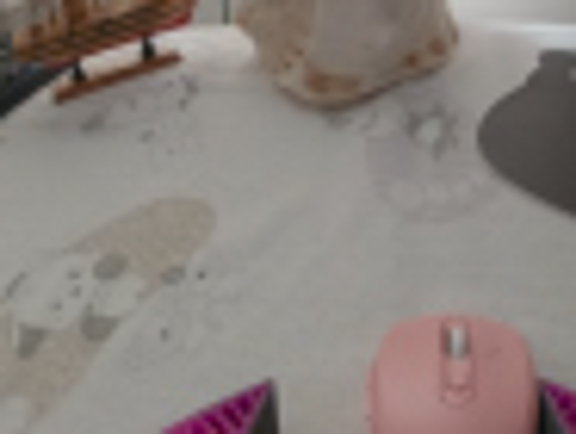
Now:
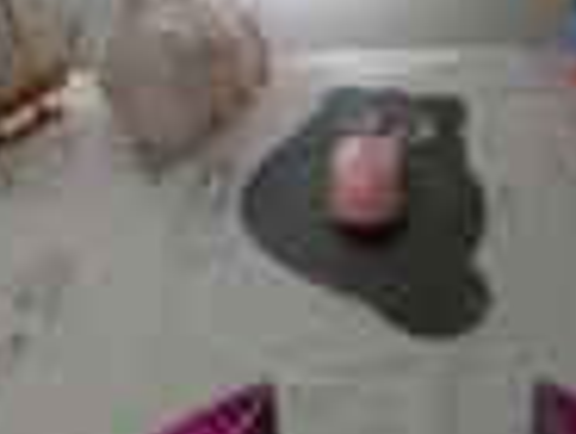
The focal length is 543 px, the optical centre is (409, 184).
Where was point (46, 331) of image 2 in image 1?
[154, 311]
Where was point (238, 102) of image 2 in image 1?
[434, 50]
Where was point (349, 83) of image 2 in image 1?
[563, 47]
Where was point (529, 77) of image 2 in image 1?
out of view
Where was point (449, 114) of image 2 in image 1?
out of view
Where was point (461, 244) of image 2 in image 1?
out of view
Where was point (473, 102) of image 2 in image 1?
out of view
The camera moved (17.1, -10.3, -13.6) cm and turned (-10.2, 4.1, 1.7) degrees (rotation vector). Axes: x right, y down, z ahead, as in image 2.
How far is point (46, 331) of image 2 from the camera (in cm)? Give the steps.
Match in image 1: (154, 311)
Lens distortion: too large to triangulate
Depth ≈ 37.5 cm
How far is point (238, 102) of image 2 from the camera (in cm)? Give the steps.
Match in image 1: (434, 50)
Lens distortion: too large to triangulate
Depth ≈ 56.4 cm
